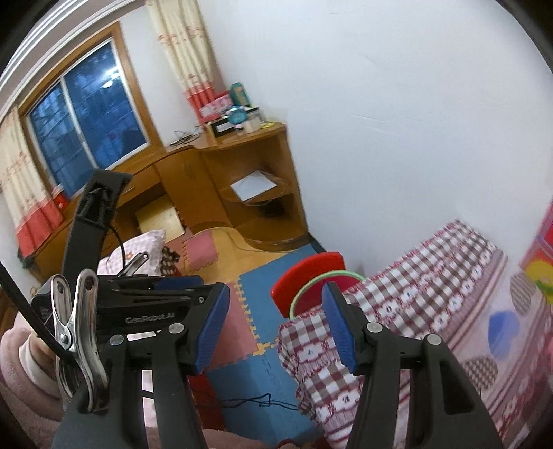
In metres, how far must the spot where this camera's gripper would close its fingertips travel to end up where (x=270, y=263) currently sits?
1.278

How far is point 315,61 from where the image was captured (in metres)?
0.476

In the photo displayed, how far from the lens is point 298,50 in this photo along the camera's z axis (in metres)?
0.503

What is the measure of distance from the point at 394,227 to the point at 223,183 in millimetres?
1119

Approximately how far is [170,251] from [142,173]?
2.553ft

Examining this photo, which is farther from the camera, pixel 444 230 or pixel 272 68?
pixel 272 68

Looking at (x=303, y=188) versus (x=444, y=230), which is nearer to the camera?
(x=444, y=230)

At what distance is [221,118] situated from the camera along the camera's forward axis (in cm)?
111.1

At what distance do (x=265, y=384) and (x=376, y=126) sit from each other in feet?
3.545

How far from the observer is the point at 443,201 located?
1.109ft

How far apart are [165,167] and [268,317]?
130.3cm

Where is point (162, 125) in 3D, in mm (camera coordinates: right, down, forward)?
(-1062, -979, 1590)

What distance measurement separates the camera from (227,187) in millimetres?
1371

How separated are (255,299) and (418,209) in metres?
1.015

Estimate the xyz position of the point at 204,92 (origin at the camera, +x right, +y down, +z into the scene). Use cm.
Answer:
(-59.4, -114.1, 139.8)

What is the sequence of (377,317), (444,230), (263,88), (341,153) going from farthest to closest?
(263,88) > (341,153) > (444,230) > (377,317)

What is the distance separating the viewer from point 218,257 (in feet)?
5.152

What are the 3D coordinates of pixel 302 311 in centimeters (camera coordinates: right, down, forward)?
(8.2, 25.2, 64.0)

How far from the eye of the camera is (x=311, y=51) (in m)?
0.457

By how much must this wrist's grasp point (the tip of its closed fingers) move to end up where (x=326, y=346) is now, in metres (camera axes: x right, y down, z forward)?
(0.060, 0.104, 0.099)

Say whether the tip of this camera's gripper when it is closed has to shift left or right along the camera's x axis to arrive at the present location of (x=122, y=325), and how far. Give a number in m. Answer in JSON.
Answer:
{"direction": "left", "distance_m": 0.095}

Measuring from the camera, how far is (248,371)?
0.878m

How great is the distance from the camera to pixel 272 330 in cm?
103.0

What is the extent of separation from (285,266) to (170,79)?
187.2cm

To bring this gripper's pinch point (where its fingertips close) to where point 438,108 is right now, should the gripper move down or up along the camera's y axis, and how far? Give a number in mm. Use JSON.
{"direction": "up", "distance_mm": 253}

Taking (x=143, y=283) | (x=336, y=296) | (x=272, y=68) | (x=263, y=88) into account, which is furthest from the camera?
(x=263, y=88)
